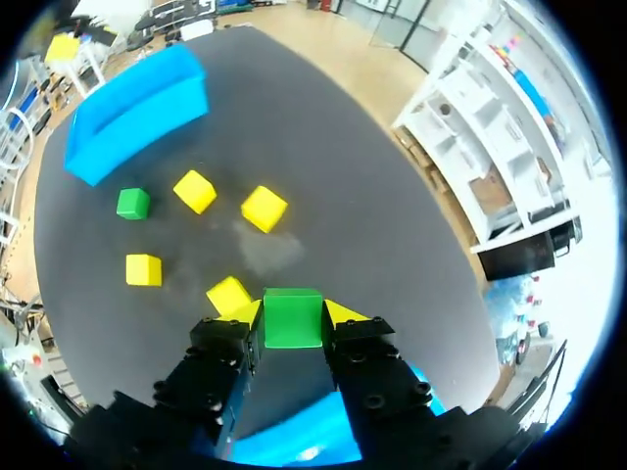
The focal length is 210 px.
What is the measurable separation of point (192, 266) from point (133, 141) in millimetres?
193

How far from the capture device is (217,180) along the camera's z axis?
22.5cm

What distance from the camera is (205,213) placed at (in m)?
0.213

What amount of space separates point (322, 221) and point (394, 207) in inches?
4.01

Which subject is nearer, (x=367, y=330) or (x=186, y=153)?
(x=367, y=330)

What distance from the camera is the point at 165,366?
15.7 cm

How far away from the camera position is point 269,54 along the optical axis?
30.8cm

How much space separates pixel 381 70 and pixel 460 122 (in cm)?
118.8

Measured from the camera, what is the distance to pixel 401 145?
124.6 centimetres

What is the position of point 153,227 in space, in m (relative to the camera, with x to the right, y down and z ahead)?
(-0.173, -0.001, 0.198)

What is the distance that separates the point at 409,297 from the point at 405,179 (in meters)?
0.163

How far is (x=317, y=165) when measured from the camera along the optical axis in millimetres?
250

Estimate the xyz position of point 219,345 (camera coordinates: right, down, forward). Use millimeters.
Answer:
(-31, 44, 65)

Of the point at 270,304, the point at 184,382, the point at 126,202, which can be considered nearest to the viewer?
the point at 184,382

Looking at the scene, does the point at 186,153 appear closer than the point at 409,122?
Yes

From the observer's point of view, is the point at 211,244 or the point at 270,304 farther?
the point at 211,244

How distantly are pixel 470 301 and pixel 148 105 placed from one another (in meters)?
0.532

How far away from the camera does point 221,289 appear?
0.553 ft

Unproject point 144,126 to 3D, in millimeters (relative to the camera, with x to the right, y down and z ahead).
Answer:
(-204, -133, 187)

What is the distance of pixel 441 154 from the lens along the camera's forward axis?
3.590 feet

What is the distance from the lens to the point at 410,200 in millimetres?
260

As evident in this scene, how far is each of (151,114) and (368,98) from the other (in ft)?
5.330

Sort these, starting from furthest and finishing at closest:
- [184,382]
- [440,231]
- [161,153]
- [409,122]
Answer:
1. [409,122]
2. [440,231]
3. [161,153]
4. [184,382]
